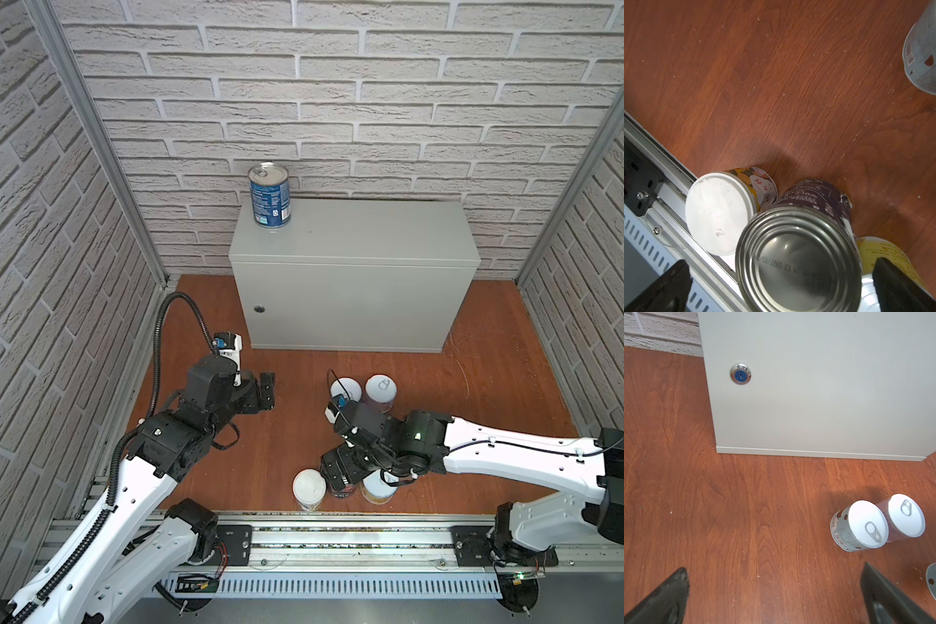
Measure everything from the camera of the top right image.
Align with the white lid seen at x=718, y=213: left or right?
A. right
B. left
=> B
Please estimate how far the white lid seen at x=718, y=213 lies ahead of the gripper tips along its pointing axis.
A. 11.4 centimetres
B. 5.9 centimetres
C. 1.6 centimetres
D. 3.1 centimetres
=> B
